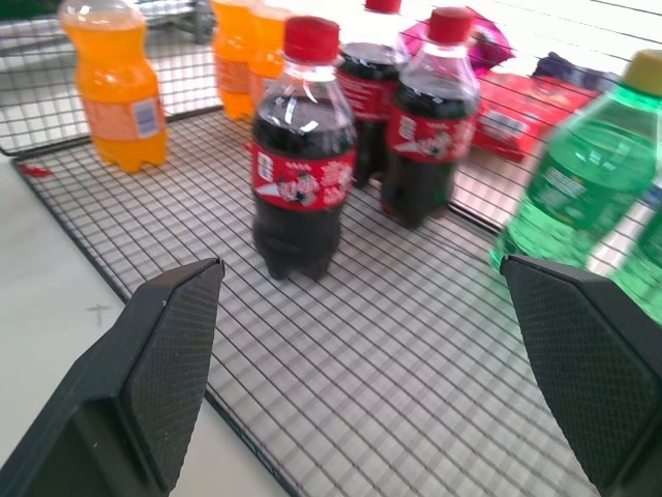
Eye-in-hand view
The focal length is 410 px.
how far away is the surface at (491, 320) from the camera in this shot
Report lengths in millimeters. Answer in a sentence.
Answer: Along the camera's viewing axis, the surface at (491, 320) is 286 mm out.
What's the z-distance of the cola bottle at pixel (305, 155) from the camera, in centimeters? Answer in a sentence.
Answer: The distance from the camera to the cola bottle at pixel (305, 155) is 22.7 cm.
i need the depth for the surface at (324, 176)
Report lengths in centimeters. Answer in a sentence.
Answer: From the viewpoint of this photo, the surface at (324, 176) is 23.7 cm away.
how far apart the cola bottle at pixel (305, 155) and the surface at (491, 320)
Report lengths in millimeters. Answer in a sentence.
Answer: A straight line from the cola bottle at pixel (305, 155) to the surface at (491, 320) would be 174 mm long.
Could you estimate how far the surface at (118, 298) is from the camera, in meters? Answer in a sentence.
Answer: Relative to the camera, the surface at (118, 298) sits at a depth of 0.266 m.
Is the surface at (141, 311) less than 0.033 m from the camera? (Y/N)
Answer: N
